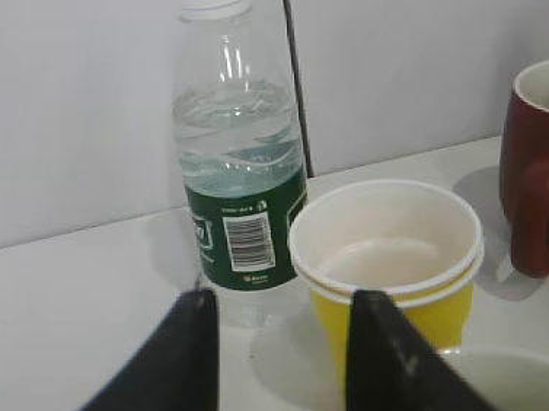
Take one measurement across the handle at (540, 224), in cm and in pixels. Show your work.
Real size ~ 5.5 cm
Edge pixels: (536, 276), (546, 155)
Apparent size = sqrt((546 - 536)**2 + (276 - 155)**2) = 121 px
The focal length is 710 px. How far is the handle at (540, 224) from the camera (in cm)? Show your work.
Distance = focal length * real size / apparent size = 710 * 5.5 / 121 = 32.3 cm
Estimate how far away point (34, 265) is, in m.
0.428
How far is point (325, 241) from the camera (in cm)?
29.4
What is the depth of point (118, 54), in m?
0.416
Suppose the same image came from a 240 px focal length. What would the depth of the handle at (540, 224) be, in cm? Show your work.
Distance = focal length * real size / apparent size = 240 * 5.5 / 121 = 10.9 cm
